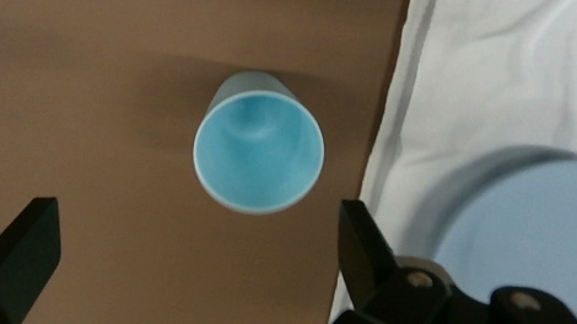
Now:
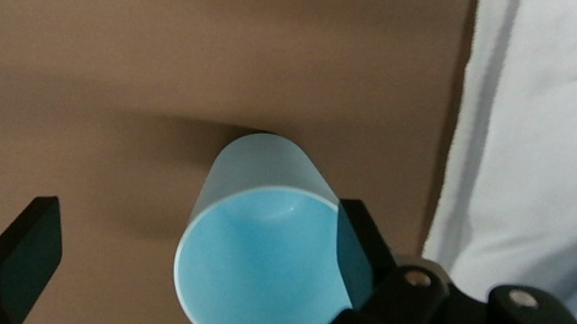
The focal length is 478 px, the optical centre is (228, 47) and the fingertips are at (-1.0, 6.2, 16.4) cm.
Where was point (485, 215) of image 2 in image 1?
[412, 137]
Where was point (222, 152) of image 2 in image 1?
[223, 82]
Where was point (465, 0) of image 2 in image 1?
out of view
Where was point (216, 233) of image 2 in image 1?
[220, 137]
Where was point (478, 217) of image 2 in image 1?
[407, 139]
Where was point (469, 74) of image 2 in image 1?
[404, 33]
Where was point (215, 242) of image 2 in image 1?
[220, 142]
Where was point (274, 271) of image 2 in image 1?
[262, 165]
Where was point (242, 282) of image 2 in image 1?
[238, 168]
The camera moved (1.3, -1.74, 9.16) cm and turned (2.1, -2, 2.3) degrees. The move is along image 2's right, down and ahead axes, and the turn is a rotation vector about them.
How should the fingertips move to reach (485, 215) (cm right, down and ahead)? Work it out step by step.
In image 1: (412, 137)
Lens distortion: small
With the camera's turn undone = (412, 137) rotated by (-2.1, 2, -2.3) degrees = (437, 149)
Shift in y = 149 − 215 = -66 px
Pixels from centre = 149 − 47 = 102 px
Depth = (focal length × move down − pixels from centre × move ahead) / shift = (478 × (-1.74) − 102 × 9.16) / (-66) = (-831.72 − 934.32) / (-66) = -1766.04 / (-66) = 26.8 cm
Right of the camera ≈ 14.6 cm
Down from the camera ≈ 9.6 cm
Offset = (right, down, depth) − fingertips = (14.6, 9.6, 26.8) − (-1.0, 6.2, 16.4) = (15.6, 3.4, 10.4) cm
Between the fingers? no
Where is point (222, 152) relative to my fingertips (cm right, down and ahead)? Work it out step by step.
In image 1: (223, 82)
Lens distortion: small
With the camera's turn undone = (223, 82) rotated by (-2.1, 2, -2.3) degrees = (241, 100)
Shift in y = 100 − 152 = -52 px
Pixels from centre = 100 − 47 = 53 px
Depth = (focal length × move down − pixels from centre × move ahead) / shift = (478 × (-1.74) − 53 × 9.16) / (-52) = (-831.72 − 485.48) / (-52) = -1317.2 / (-52) = 25.3 cm
Right of the camera = (x − centre x) × depth / focal length = (222 − 228) × 25.3 / 478 = -0.3 cm
Down from the camera = (y − centre y) × depth / focal length = (152 − 47) × 25.3 / 478 = 5.6 cm
Offset = (right, down, depth) − fingertips = (-0.3, 5.6, 25.3) − (-1.0, 6.2, 16.4) = (0.7, -0.6, 8.9) cm
Between the fingers? no
